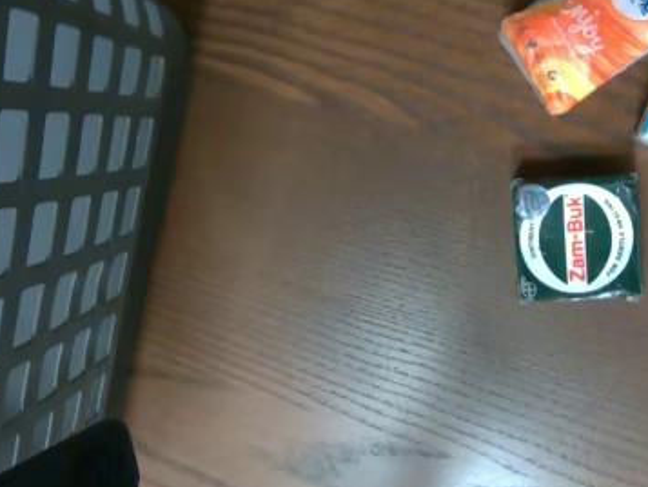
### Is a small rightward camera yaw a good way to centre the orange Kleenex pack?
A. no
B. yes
B

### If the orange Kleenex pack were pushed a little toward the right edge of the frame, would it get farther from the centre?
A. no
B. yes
B

